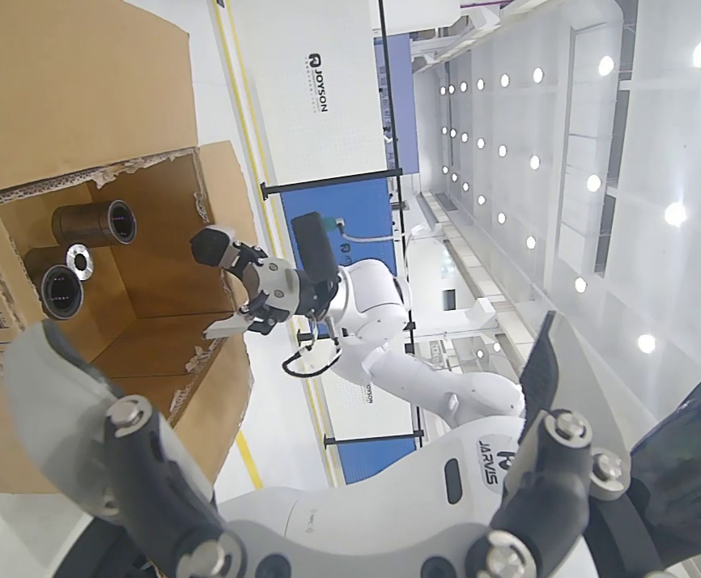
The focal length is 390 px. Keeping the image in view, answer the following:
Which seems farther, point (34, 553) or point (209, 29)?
point (209, 29)

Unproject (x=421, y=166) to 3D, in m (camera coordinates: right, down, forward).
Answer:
(1.647, -2.850, 9.049)

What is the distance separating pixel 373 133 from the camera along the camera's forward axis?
2842mm

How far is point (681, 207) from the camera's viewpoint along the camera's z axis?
4764mm

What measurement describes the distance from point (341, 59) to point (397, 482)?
2.768m

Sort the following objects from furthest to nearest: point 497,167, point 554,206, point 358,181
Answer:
point 497,167 > point 554,206 > point 358,181

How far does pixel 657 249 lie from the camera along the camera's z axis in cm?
523.4

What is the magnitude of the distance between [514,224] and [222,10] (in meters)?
7.230

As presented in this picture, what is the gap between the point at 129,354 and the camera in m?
0.472

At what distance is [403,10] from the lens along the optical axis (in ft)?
21.451

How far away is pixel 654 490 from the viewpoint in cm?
45.1

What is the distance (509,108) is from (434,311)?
439.9 cm

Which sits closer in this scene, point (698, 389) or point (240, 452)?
point (698, 389)

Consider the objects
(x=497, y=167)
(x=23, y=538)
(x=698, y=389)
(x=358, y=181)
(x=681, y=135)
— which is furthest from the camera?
(x=497, y=167)

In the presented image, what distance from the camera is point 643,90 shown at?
5.021 m

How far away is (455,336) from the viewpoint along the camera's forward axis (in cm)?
763.4

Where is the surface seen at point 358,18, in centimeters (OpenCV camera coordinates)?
(5.5, -175.9, 251.4)

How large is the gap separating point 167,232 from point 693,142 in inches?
246.65

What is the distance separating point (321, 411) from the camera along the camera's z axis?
4066mm

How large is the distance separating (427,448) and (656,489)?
0.297 m

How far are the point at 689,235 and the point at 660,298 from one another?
972 mm

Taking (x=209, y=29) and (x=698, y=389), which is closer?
(x=698, y=389)

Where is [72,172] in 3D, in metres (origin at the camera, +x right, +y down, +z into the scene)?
(-0.187, -0.078, 0.259)
